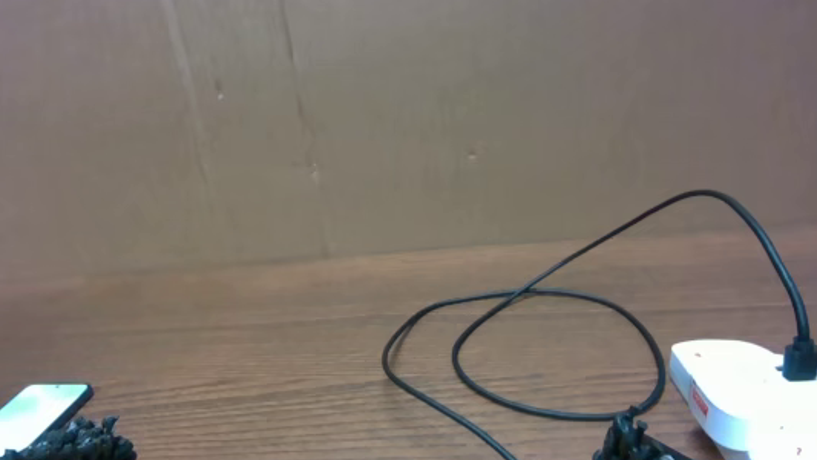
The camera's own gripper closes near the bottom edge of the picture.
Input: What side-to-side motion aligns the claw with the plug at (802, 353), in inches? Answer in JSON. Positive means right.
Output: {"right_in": 9}
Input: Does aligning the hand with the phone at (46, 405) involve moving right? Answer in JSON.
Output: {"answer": false}
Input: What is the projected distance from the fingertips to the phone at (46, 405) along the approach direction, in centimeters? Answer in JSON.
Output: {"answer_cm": 27}
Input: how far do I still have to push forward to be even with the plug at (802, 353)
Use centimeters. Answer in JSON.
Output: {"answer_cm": 15}
